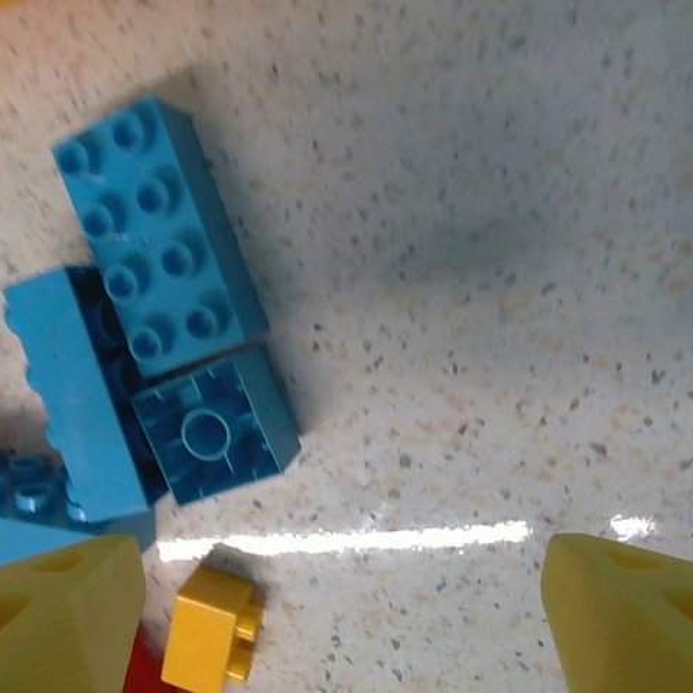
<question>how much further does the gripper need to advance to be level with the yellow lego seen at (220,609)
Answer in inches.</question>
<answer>Roughly 1.7 inches.</answer>
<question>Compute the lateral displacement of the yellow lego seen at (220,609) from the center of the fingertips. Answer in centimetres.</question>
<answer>Looks like 3.4 centimetres left.</answer>
